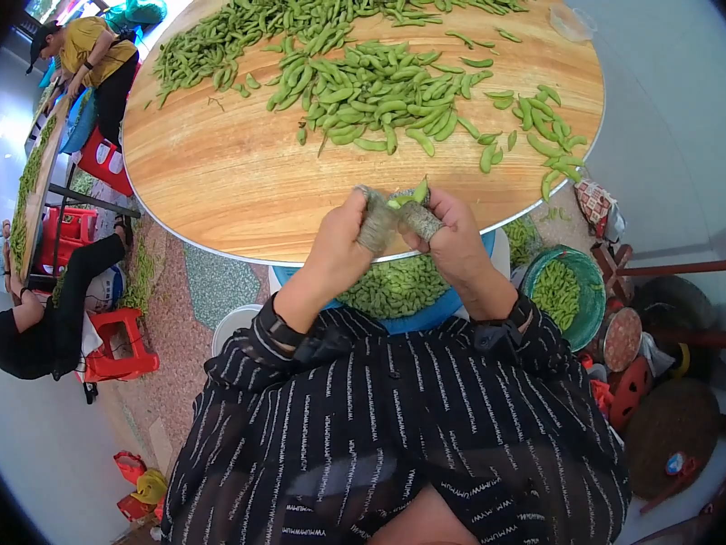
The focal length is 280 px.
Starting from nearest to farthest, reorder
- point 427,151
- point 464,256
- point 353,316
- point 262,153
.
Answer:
1. point 464,256
2. point 427,151
3. point 262,153
4. point 353,316

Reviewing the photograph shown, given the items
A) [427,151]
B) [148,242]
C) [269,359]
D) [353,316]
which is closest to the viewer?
[269,359]

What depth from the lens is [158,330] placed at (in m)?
1.225

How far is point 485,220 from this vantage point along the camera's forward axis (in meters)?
0.311

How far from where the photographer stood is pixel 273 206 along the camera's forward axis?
13.59 inches

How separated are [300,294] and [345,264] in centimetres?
5.1

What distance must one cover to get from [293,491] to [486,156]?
0.392 metres

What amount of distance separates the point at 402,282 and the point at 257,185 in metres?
0.313

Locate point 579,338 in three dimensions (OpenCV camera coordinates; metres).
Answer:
(0.685, 0.221, 0.670)

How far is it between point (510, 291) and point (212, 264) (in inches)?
49.48

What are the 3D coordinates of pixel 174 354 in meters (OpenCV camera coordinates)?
(-1.020, 0.453, 1.205)

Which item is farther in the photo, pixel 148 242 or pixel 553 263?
pixel 148 242

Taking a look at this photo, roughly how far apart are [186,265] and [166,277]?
0.177m

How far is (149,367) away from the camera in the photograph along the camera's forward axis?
1.208m

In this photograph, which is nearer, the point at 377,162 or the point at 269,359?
the point at 269,359

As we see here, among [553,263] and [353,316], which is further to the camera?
[553,263]

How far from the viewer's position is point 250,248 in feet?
1.138

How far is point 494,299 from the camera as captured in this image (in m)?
0.248

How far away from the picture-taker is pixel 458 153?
1.046ft

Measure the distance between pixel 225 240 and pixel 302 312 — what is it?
184mm

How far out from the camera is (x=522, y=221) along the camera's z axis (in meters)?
1.008

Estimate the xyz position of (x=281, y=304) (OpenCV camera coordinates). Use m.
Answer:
(-0.079, 0.032, 0.263)

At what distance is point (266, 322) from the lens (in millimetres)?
274
